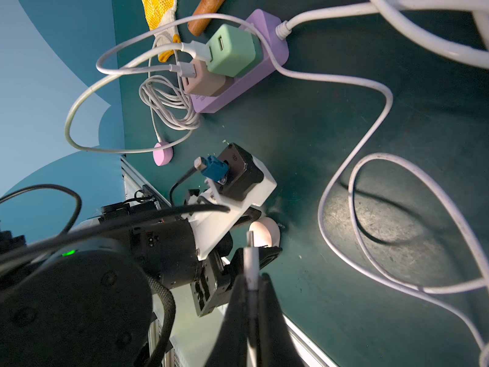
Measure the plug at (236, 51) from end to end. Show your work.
True span ≈ 5.6 cm
Opposite edges: (208, 45), (262, 58)
Span in pixels = sqrt((262 - 208)^2 + (58 - 45)^2) = 56 px
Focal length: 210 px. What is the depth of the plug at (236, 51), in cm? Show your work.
Distance from the camera = focal length * true span / span in pixels = 210 * 5.6 / 56 = 21.0 cm
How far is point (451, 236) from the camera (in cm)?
15.9
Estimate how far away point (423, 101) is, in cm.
15.7
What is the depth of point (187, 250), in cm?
18.4
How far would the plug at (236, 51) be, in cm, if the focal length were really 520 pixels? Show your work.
Distance from the camera = focal length * true span / span in pixels = 520 * 5.6 / 56 = 52.0 cm
